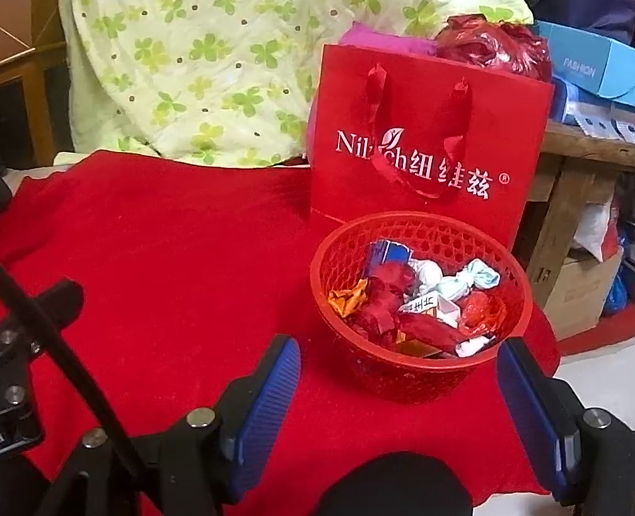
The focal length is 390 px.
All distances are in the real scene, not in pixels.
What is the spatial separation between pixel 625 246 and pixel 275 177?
1.12m

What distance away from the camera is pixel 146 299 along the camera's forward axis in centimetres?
58.0

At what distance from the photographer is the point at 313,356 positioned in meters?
0.48

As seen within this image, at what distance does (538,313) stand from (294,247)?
43.4 cm

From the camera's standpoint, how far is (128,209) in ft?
2.72

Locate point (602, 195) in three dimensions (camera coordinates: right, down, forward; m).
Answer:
(0.592, -0.127, 0.646)

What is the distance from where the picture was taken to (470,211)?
1.657ft

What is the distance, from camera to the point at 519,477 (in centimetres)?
40.7

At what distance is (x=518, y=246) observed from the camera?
0.73m

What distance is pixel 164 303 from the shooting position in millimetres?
570

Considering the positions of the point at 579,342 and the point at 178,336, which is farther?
the point at 579,342

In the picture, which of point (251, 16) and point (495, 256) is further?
point (251, 16)

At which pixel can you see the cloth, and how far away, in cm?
(154,247), 70.0 cm

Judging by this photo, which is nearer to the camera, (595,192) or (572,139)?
(572,139)

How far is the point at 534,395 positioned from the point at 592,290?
107.4 cm

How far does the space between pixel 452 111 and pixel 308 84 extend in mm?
755

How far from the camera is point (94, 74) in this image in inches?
41.91

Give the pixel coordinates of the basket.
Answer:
(419, 373)

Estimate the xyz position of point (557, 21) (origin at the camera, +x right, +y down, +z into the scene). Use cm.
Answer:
(46.2, -48.3, 56.4)
